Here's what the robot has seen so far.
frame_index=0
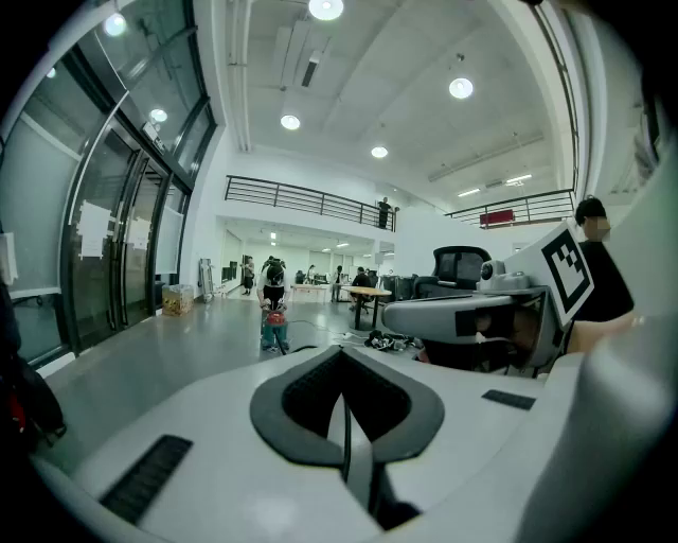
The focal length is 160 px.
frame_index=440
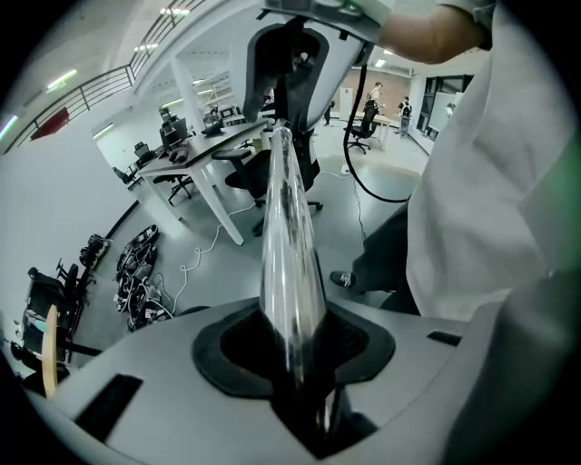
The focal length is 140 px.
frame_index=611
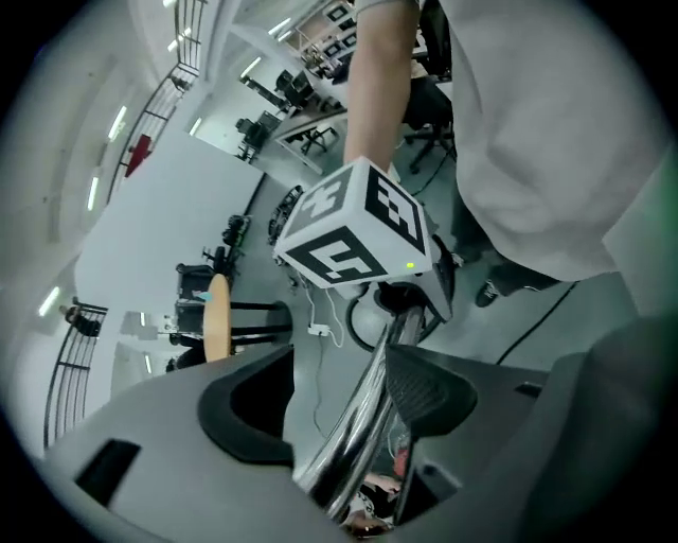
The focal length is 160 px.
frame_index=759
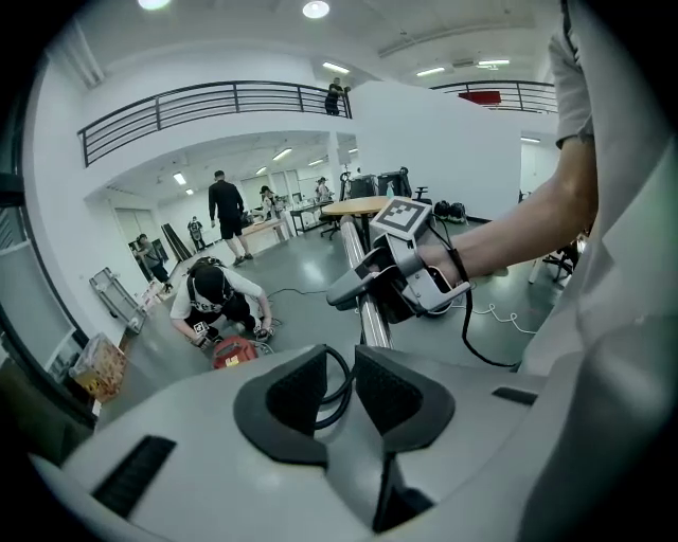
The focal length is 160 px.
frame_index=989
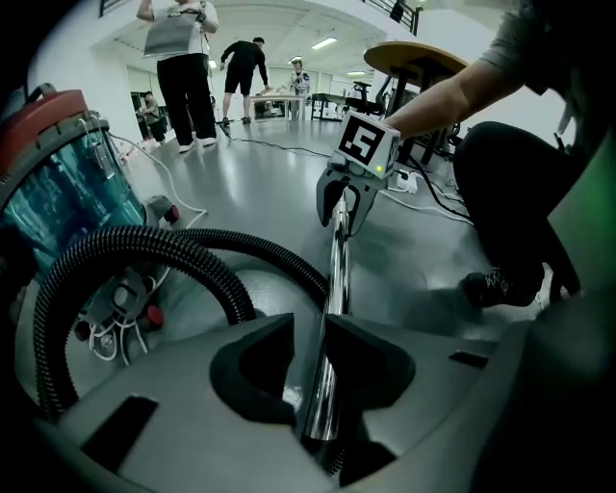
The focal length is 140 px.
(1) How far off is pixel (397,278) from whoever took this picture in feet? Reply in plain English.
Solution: Looks like 1.0 feet.
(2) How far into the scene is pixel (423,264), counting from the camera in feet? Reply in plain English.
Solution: Looks like 1.1 feet.
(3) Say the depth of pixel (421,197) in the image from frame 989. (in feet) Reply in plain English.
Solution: 1.9 feet or so.
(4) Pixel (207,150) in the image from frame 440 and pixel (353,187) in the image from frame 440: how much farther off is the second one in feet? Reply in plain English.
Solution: Around 3.0 feet, I think.
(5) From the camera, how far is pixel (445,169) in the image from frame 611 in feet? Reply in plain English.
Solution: Close to 3.3 feet.
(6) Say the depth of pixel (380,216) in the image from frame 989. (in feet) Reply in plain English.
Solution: Its depth is about 1.5 feet.
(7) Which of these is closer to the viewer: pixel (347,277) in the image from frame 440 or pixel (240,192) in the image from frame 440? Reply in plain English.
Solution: Pretty sure it's pixel (347,277) in the image from frame 440.
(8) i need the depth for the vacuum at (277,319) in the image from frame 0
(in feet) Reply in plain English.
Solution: 6.4 feet or so.
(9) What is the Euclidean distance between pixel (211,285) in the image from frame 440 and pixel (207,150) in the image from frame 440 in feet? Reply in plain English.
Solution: The distance is about 3.2 feet.
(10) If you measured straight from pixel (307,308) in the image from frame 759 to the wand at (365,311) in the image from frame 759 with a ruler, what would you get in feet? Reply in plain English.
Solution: Close to 4.6 feet.
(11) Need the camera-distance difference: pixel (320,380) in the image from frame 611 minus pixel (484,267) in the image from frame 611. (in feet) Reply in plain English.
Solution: Pixel (320,380) in the image from frame 611 is 1.9 feet farther back.
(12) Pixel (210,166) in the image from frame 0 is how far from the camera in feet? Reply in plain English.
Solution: Roughly 9.5 feet.
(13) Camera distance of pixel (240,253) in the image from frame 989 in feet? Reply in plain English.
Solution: Roughly 1.0 feet from the viewpoint.
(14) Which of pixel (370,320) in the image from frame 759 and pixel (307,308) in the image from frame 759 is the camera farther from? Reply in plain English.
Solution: I'd go with pixel (307,308) in the image from frame 759.
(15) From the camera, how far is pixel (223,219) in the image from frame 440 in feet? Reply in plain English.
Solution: The depth is 3.0 feet.
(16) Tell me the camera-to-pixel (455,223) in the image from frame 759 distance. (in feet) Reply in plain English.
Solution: That's 9.6 feet.
